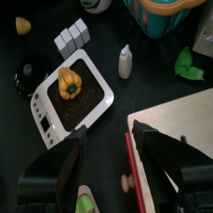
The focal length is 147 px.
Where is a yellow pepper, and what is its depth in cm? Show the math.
Position in the image: (69, 82)
Edges: (59, 83), (81, 83)
Size in pixels = 81 - 59 = 22 px
Real size ≈ 4.9 cm
Distance from the camera = focal length × real size / size in pixels = 147 × 4.9 / 22 = 32.7 cm
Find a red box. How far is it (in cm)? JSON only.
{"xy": [137, 184], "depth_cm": 22.7}
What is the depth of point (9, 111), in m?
0.408
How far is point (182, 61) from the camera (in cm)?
35.6
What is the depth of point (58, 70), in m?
0.380
